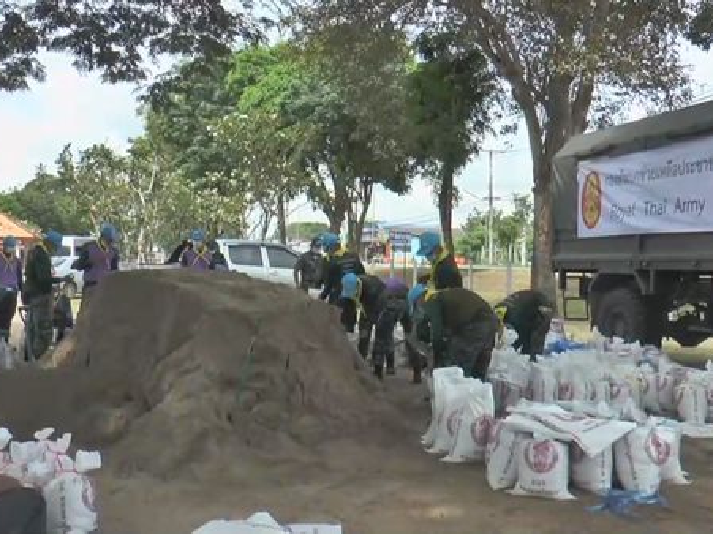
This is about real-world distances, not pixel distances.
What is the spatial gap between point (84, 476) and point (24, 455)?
294 millimetres

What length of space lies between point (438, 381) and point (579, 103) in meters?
10.6

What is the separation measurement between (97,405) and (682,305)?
254 inches

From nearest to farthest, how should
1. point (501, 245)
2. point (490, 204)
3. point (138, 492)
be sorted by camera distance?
point (138, 492), point (490, 204), point (501, 245)

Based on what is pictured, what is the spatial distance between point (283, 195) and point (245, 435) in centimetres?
2736

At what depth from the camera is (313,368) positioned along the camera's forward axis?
690cm

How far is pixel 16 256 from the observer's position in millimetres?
11899

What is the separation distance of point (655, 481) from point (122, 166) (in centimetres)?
3710

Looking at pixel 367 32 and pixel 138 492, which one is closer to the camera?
pixel 138 492

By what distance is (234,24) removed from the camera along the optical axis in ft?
40.0

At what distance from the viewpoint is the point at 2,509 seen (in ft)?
11.8

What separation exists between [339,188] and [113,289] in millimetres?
23714

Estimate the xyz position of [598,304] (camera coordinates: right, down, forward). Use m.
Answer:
(2.84, 0.44, 11.42)

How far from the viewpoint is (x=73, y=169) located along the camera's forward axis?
133 ft

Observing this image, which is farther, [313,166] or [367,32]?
[313,166]

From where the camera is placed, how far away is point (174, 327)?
22.2 ft

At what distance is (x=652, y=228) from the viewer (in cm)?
995

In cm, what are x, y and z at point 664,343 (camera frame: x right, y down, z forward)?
(464, 115, 1460)

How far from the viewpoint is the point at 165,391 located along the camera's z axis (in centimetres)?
641

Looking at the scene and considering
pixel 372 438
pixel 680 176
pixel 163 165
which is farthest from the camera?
pixel 163 165

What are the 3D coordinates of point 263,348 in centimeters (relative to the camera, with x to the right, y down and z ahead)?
(-64, 56, 667)

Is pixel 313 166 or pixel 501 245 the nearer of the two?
pixel 313 166

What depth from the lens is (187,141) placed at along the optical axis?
3691 cm
